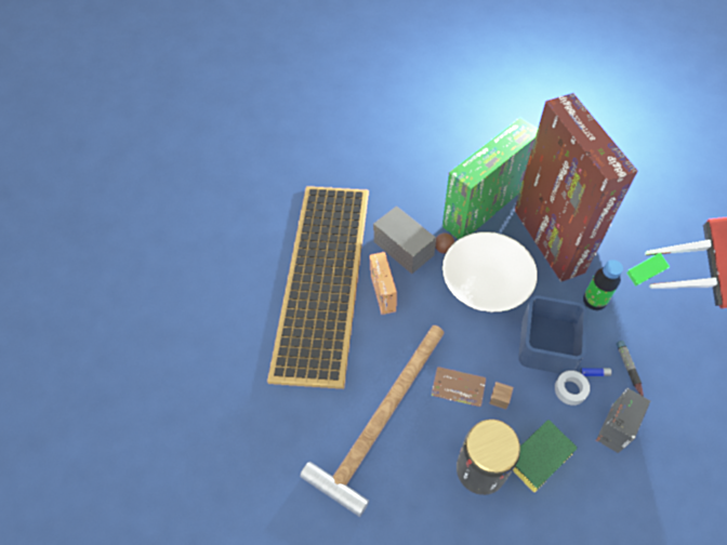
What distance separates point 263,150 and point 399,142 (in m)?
0.302

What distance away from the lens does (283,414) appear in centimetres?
100.1

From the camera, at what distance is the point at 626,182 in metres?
0.897

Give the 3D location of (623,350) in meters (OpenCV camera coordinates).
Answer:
(0.458, 0.138, 1.022)

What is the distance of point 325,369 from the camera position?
1.027 m

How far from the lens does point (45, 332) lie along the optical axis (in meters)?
1.103

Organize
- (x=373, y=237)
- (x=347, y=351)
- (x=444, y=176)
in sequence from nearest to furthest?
(x=347, y=351) < (x=373, y=237) < (x=444, y=176)

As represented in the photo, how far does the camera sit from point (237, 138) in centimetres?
134.9

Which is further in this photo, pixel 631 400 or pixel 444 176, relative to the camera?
pixel 444 176

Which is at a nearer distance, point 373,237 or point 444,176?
point 373,237

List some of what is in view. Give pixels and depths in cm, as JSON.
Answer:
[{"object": "marker", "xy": [630, 367], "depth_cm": 100.5}, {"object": "box", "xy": [383, 283], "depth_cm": 104.8}, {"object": "keyboard", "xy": [320, 290], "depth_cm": 111.2}, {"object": "block", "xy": [647, 269], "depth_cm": 90.8}]

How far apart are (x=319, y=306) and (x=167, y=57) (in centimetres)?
83.1

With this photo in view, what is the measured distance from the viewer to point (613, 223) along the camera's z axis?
118.8 cm

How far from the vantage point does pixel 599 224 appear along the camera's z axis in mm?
979

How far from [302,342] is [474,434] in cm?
35.9

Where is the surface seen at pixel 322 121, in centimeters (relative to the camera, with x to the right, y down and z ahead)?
(-9.1, -34.5, 137.1)

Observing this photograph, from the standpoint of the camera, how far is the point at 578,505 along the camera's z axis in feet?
2.960

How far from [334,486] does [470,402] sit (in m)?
0.262
